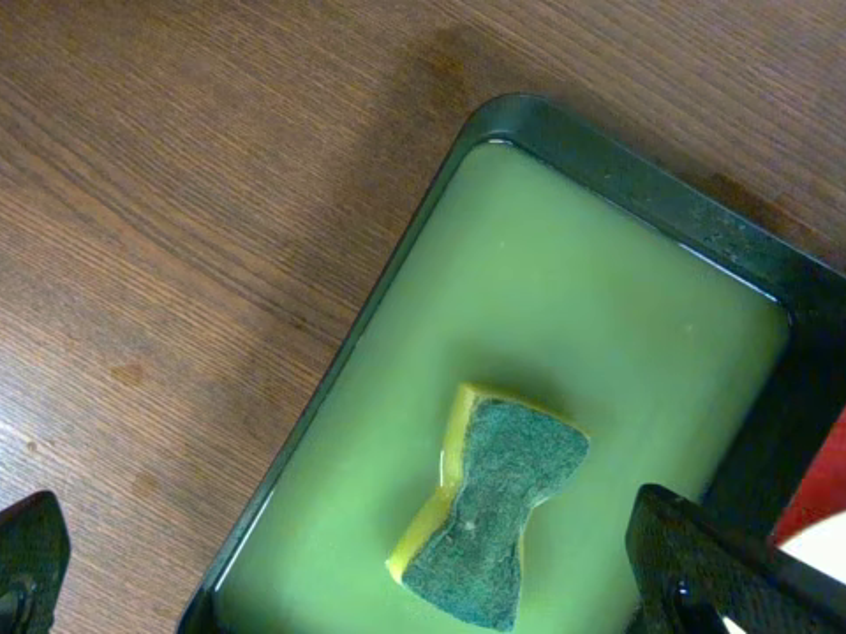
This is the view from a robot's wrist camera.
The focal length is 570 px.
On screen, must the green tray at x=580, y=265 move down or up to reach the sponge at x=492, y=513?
Down.
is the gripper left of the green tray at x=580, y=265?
Yes.
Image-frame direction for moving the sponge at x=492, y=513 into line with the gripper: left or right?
Left.
